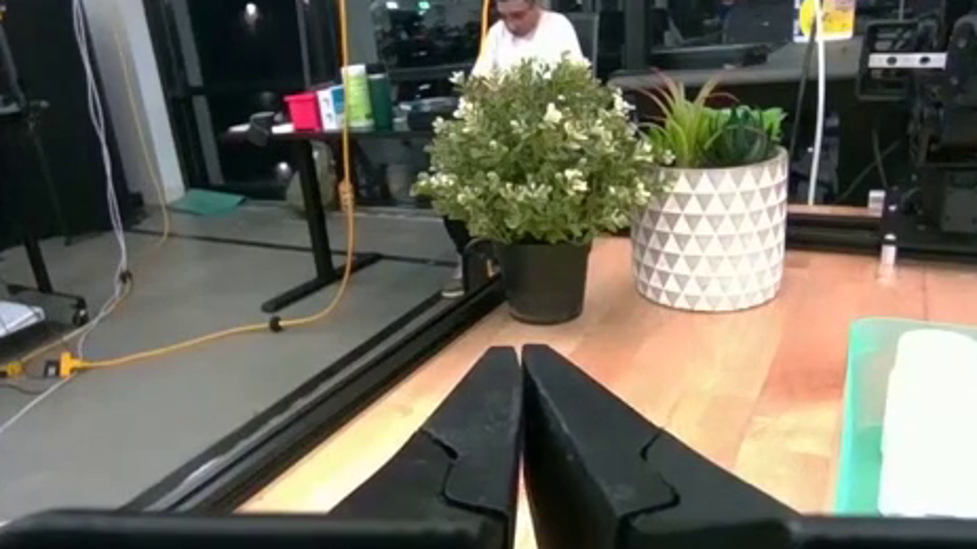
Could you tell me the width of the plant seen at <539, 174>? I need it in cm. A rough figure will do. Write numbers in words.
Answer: eighteen centimetres
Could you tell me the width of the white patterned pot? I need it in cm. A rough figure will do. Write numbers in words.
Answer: twelve centimetres
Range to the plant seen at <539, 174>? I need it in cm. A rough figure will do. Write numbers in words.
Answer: fifty-one centimetres
